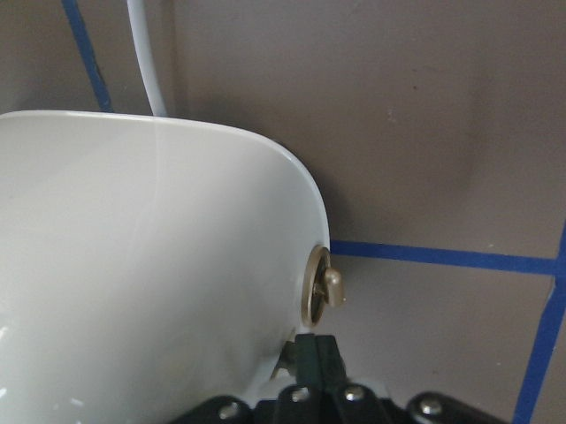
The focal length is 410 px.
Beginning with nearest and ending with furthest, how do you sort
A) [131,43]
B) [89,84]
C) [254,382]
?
[254,382] → [131,43] → [89,84]

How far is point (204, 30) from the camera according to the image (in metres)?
0.193

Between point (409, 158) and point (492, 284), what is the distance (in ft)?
0.275

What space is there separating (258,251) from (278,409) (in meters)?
0.060

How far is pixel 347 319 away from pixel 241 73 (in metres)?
0.163

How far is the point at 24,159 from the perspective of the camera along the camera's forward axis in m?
0.176

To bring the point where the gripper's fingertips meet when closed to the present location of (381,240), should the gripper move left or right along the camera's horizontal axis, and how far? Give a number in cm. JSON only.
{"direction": "right", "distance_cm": 4.0}

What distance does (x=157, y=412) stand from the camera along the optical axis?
0.368ft

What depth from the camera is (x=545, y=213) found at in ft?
0.606

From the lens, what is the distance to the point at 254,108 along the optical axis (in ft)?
0.675

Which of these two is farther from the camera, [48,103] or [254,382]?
[48,103]

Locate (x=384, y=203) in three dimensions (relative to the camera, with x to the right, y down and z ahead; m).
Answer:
(0.049, -0.003, 0.210)

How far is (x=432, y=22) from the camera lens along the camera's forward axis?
160 millimetres

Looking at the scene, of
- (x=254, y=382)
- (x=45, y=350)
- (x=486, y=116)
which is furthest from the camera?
(x=486, y=116)

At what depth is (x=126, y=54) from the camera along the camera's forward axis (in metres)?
0.214

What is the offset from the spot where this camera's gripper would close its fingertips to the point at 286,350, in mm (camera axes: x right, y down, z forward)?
(-12, -2, 9)

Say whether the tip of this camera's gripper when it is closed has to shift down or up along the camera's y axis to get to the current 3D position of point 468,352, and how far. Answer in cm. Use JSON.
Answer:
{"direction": "down", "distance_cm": 2.5}

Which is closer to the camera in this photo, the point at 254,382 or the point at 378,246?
the point at 254,382

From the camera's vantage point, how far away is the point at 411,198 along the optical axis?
203 mm

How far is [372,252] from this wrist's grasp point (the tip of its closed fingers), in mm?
86

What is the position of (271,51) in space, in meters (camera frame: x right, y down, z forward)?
(-0.007, -0.072, 0.187)

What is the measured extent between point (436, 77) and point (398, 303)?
0.435 ft

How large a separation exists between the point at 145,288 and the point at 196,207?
0.121ft

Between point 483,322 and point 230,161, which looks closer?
point 230,161

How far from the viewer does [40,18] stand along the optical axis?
220 millimetres

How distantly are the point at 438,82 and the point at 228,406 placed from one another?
146mm

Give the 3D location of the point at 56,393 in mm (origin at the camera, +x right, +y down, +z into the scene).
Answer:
(-58, 46, 101)
